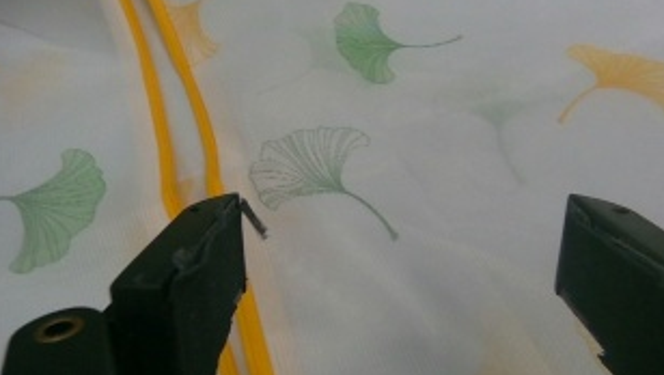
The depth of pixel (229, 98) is 8.4 inches.
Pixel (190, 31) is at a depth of 9.6 inches.
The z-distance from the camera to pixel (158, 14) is 9.8 inches.
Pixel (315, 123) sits 7.9 inches from the camera.
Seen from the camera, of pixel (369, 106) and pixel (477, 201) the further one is pixel (369, 106).
